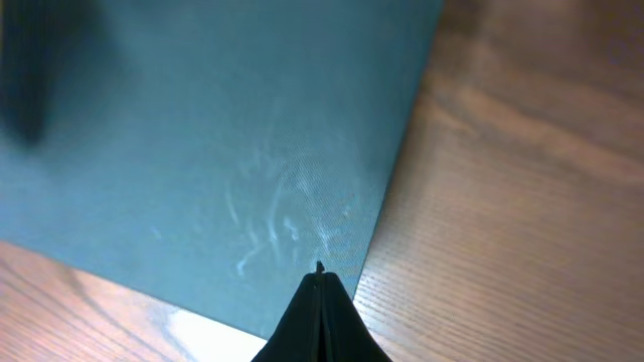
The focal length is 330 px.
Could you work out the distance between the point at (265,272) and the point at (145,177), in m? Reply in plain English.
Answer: roughly 0.114 m
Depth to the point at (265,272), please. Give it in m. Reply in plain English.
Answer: Approximately 0.238 m.
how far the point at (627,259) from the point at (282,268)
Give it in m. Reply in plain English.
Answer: Estimated: 0.216 m.
